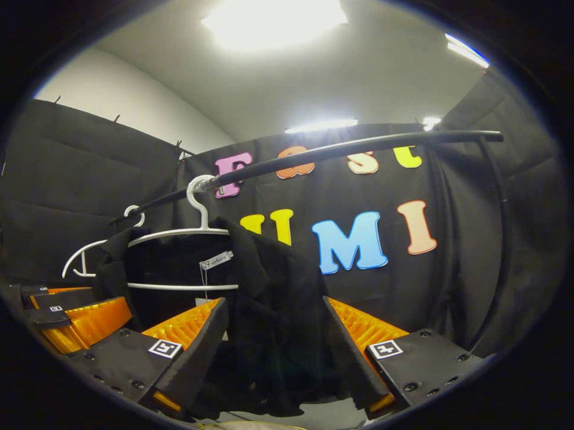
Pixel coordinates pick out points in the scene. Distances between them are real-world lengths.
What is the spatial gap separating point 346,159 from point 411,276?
2.509 ft

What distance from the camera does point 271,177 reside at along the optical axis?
1065 mm

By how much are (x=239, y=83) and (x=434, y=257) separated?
2441mm

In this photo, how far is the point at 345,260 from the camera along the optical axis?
0.808m

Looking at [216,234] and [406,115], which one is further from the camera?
[406,115]

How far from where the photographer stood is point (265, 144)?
1171mm

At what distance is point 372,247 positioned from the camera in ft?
2.603

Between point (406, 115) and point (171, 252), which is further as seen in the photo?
point (406, 115)

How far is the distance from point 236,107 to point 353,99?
1493mm

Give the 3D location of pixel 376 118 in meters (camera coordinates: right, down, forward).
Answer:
(1.317, -1.581, 2.220)

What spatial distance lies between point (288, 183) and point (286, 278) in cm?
80.8

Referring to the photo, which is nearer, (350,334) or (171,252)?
(350,334)

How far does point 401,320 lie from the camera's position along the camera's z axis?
640 millimetres

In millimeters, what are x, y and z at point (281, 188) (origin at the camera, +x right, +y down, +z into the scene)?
(-26, -162, 1024)

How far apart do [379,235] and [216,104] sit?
241.8 centimetres

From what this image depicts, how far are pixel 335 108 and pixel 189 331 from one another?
9.007 feet

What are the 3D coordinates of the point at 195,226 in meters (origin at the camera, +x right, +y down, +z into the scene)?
(-0.544, 0.073, 1.047)

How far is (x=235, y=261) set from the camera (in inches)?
9.67

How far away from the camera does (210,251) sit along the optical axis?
269 millimetres

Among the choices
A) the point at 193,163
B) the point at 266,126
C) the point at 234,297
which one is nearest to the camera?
the point at 234,297

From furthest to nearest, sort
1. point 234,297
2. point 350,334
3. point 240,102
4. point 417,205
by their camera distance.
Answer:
1. point 240,102
2. point 417,205
3. point 234,297
4. point 350,334

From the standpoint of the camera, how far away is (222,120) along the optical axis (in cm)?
228.4

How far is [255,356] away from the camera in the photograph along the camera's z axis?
0.199 metres
